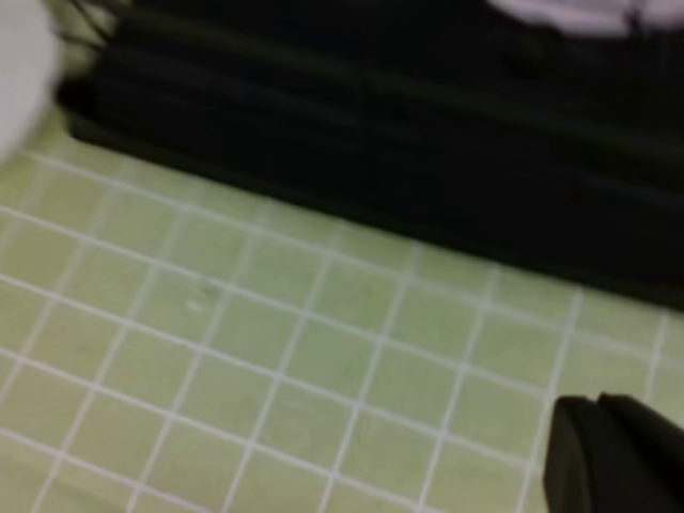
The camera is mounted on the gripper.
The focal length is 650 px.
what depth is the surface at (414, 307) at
~15.1 in
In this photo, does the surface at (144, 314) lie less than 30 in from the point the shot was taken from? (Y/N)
Y
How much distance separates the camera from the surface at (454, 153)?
~16.0 in
